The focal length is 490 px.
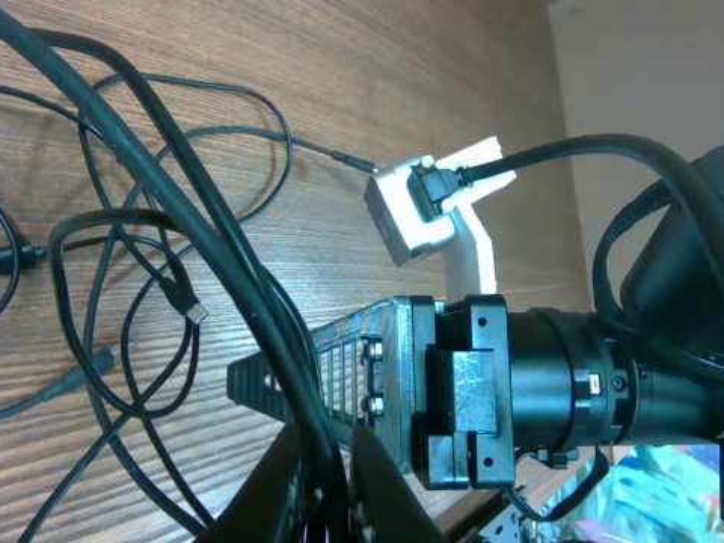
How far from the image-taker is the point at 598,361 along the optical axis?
0.191 meters

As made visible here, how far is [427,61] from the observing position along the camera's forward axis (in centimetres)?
55.4

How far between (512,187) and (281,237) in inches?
16.97

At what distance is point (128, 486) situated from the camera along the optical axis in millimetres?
256

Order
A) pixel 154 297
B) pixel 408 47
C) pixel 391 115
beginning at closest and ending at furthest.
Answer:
pixel 154 297 < pixel 391 115 < pixel 408 47

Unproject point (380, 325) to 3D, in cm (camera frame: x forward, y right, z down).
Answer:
(18.8, 0.7, 2.0)

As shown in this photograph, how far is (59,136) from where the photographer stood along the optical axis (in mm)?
250

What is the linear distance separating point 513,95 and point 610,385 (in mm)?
636

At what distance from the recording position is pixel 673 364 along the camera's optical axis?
0.188m

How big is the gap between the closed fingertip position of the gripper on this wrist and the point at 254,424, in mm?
246

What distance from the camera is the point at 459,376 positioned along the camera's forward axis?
0.537ft

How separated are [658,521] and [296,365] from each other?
2.721m

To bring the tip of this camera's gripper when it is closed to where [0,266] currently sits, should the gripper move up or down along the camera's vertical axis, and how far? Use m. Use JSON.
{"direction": "up", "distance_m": 0.037}

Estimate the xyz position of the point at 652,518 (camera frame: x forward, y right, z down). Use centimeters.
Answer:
(221.9, 128.4, 109.3)

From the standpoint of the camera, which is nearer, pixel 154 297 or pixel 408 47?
pixel 154 297

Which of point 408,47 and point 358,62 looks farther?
point 408,47

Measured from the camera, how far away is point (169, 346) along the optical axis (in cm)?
28.3

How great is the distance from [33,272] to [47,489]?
0.349ft

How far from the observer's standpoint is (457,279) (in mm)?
210

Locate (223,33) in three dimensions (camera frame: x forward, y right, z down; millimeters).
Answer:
(341, -98, -169)

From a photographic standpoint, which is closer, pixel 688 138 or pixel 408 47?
pixel 408 47

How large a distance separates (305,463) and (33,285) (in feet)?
0.705

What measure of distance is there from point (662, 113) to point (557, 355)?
80.6 cm

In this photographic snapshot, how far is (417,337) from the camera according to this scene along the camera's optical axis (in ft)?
0.600

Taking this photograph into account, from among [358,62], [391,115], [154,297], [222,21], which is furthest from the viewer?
[391,115]

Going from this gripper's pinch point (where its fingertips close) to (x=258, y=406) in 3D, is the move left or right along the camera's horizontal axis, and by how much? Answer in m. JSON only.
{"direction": "left", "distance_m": 0.036}

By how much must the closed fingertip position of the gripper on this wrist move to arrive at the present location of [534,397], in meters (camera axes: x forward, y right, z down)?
(0.090, 0.070, 0.013)
